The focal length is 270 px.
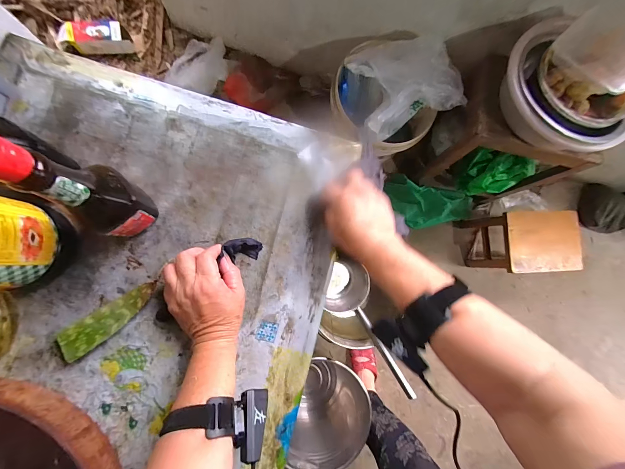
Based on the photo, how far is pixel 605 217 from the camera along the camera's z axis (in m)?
1.275

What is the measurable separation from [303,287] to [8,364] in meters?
0.401

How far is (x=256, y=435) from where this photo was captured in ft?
1.003

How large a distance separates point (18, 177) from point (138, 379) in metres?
0.287

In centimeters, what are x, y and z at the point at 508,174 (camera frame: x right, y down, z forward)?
(64.9, -19.9, 91.3)

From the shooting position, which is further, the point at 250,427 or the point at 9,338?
the point at 9,338

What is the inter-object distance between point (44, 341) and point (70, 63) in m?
0.406

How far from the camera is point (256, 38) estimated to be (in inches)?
42.07

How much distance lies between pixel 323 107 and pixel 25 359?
116.5cm

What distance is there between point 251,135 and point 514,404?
0.438 meters

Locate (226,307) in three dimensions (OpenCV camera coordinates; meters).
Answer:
(-0.108, 0.091, 0.342)

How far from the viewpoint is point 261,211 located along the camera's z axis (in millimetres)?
411

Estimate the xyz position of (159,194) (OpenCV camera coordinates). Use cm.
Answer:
(-22.5, -5.9, 40.2)

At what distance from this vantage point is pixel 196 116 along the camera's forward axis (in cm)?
42.4

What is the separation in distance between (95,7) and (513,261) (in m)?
1.871

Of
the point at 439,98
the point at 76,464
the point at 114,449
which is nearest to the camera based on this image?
the point at 76,464

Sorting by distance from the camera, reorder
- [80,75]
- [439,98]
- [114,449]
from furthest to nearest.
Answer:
[439,98], [80,75], [114,449]

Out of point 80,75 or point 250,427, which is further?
point 80,75

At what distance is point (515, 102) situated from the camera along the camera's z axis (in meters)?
0.636

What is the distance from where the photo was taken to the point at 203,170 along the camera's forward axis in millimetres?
412

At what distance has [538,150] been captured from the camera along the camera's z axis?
2.369 feet

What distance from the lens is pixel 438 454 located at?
3.532ft

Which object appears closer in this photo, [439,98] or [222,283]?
[222,283]
